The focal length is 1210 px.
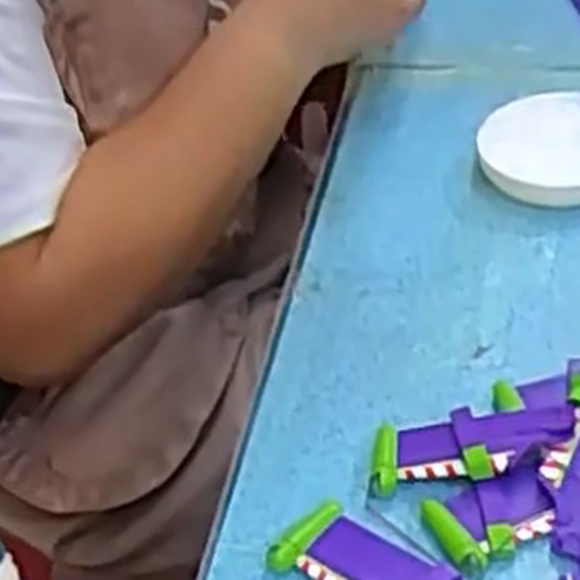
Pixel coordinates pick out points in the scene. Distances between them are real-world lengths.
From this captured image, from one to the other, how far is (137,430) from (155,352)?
0.185ft

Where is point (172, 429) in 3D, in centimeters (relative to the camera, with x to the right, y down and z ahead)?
(-7.7, 9.2, 79.5)

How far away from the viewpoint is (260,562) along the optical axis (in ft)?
1.67

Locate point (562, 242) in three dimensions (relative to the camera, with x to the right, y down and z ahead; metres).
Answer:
(0.147, -0.025, 0.653)

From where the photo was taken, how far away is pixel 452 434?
1.754 feet

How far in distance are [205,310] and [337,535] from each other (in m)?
0.34

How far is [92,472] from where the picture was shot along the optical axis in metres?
0.80

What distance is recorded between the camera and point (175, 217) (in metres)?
0.62

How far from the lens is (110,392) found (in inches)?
32.57

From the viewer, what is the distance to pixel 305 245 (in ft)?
2.21

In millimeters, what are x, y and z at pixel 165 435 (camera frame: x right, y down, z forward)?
(-82, 96, 795)

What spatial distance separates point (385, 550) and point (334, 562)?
0.02m

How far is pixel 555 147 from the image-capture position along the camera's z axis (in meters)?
0.70

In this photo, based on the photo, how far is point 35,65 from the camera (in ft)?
2.17

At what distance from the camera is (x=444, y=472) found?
1.712 feet

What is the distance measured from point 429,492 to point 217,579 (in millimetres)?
99

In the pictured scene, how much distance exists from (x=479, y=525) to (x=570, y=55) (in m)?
0.41

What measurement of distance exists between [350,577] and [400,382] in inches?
4.79
